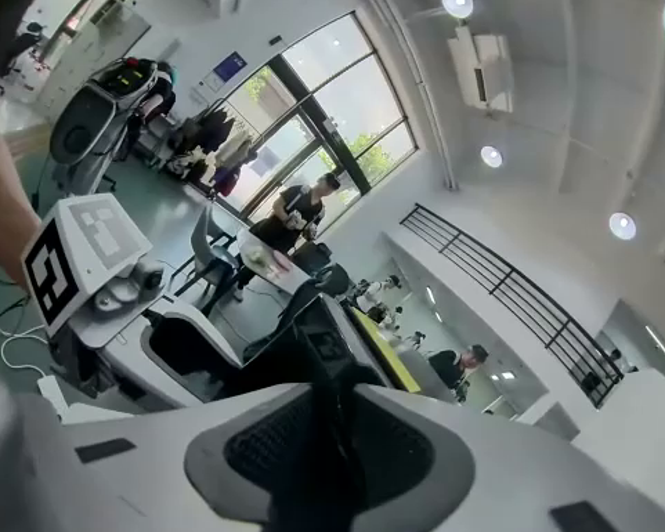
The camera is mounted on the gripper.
Input: Which object has the greater depth, the spot at pixel 253,289 or the spot at pixel 411,254?
Output: The spot at pixel 411,254.
Input: what is distance of the spot at pixel 454,272 to the camera
Round it. Write numbers in words.
Output: Four hundred seventeen centimetres.
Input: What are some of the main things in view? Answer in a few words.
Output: People, chair, table, glass doors, hanging clothes, railing, ceiling lights
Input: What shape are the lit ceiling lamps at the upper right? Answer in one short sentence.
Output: The lit ceiling lamps are round.
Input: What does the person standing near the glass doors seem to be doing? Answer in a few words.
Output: Handling something at a table
Input: What's the range from the camera to the spot seen at 339,330? Round it. Write numbers in words.
Output: Eleven centimetres.
Input: Could you work out the distance between the spot seen at 339,330 and the spot at pixel 434,241? Round it. Write numbers in words.
Output: Five hundred thirty-seven centimetres.
